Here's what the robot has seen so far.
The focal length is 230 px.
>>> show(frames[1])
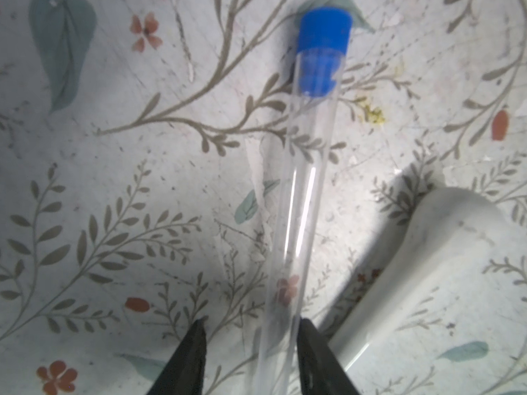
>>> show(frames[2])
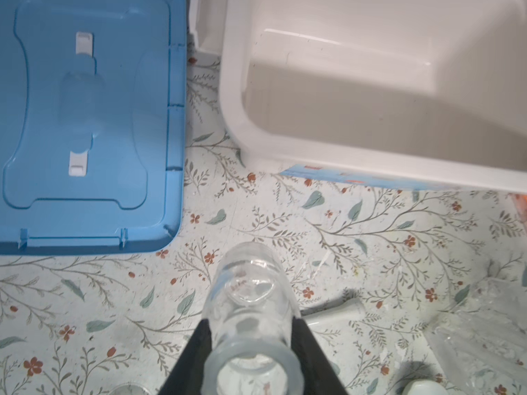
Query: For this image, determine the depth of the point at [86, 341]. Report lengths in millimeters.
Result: 256
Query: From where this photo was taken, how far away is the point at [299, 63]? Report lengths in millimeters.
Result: 328
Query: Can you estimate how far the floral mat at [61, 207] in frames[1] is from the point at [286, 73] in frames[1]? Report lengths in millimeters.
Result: 92
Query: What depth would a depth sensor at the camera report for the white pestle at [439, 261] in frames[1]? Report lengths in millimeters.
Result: 82
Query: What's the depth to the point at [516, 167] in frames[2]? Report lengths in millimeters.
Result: 256
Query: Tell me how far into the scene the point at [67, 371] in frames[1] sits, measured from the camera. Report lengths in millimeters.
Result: 93
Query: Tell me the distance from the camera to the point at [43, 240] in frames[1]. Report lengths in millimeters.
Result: 82
